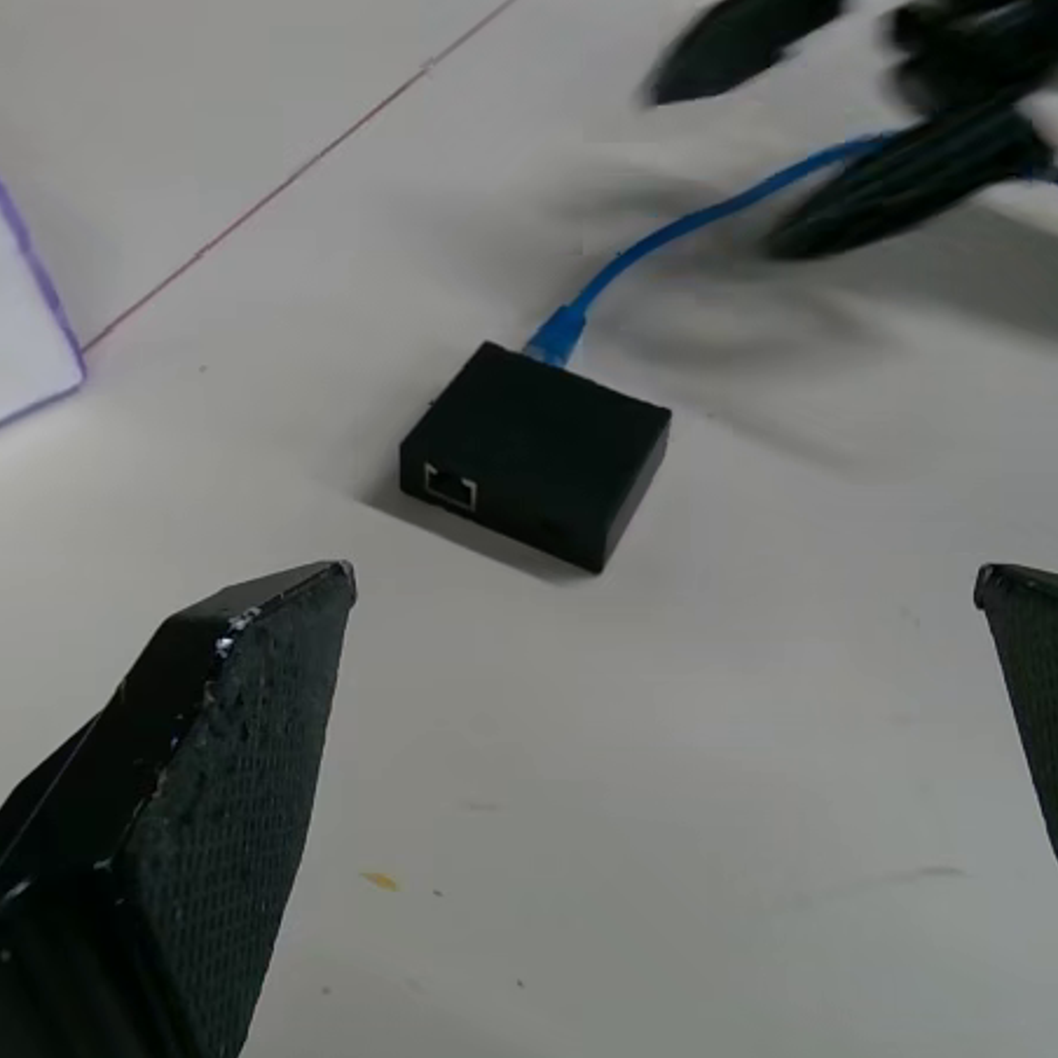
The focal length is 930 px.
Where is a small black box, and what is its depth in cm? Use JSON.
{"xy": [527, 448], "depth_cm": 21.6}
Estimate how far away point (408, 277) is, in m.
0.271
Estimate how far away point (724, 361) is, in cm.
26.1
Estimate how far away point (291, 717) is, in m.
0.083
